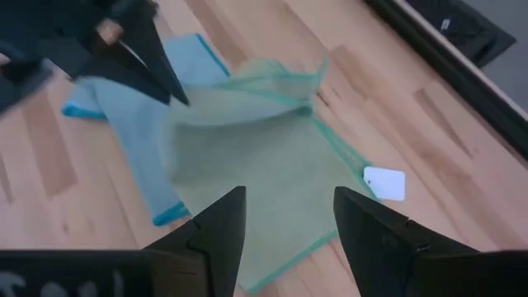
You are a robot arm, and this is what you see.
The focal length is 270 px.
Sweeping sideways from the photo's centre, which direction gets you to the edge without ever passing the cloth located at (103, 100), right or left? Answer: right
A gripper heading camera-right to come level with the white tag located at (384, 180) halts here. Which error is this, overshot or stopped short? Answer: stopped short
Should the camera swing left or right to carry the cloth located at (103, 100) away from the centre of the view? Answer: right
